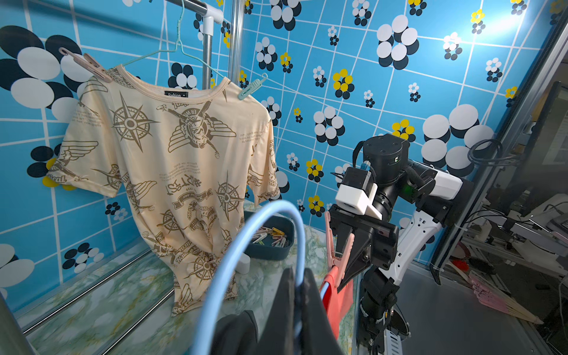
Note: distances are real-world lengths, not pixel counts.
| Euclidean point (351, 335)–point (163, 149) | 66.3 cm |
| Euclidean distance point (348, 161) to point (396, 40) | 42.4 cm |
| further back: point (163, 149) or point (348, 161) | Point (348, 161) |
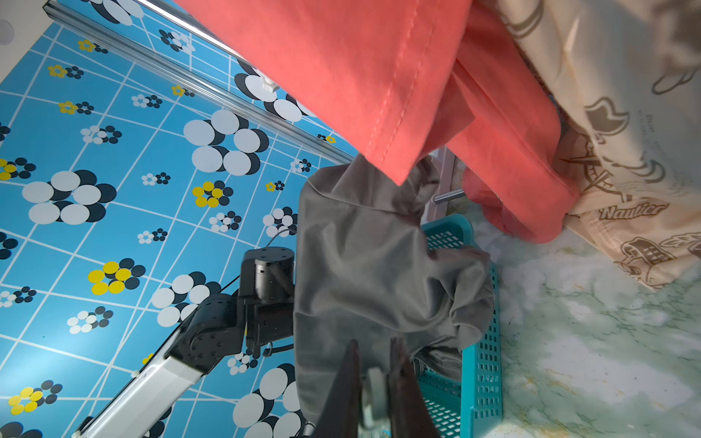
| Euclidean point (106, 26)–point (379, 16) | 100.2 cm |
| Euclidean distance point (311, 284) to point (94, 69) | 88.3 cm |
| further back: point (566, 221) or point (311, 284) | Point (566, 221) |
